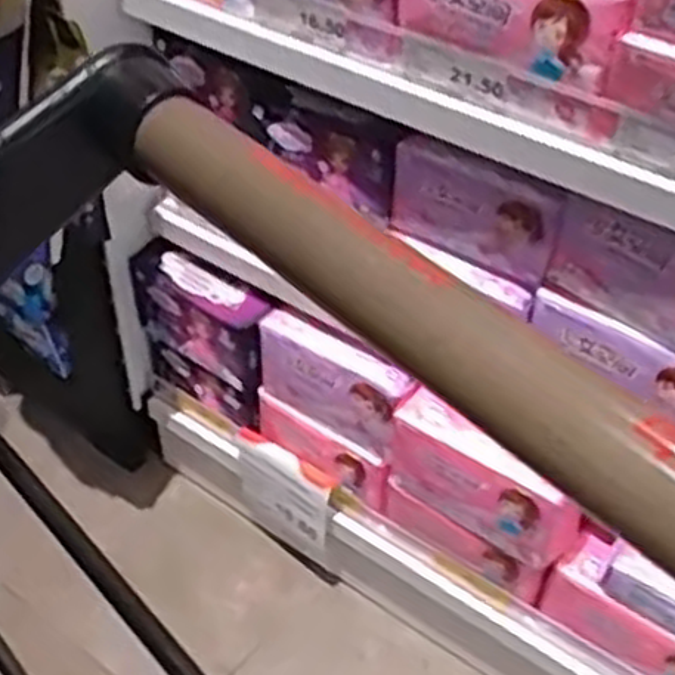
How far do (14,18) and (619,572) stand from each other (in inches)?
28.83

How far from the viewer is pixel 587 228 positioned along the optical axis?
2.631 ft

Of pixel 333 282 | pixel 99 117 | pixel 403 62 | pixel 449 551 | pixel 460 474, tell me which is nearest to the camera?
pixel 333 282

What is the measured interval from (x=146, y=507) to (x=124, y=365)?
0.705ft

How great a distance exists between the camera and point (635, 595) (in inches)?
35.90

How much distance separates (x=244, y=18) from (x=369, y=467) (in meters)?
0.479

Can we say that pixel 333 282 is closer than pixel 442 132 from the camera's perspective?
Yes

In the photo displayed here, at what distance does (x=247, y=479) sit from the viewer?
4.081ft

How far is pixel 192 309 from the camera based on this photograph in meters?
1.135

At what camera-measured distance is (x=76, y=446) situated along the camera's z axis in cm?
141.8

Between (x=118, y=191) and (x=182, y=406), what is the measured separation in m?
0.291

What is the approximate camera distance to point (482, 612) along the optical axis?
1072 millimetres

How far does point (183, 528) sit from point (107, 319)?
1.024ft

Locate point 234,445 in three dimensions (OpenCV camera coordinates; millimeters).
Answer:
(-133, 139, 1229)

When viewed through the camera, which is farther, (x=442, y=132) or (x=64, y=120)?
(x=442, y=132)

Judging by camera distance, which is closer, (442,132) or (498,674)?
(442,132)

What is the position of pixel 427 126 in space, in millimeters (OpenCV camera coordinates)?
(73, -171, 828)

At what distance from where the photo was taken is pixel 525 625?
1.038 meters

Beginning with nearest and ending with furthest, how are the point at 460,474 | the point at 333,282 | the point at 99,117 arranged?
the point at 333,282
the point at 99,117
the point at 460,474

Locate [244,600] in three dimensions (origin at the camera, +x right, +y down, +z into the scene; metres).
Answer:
(-0.120, 0.338, 1.218)

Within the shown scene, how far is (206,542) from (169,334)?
300mm

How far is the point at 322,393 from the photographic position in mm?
1062

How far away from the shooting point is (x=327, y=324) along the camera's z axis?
106.8 centimetres
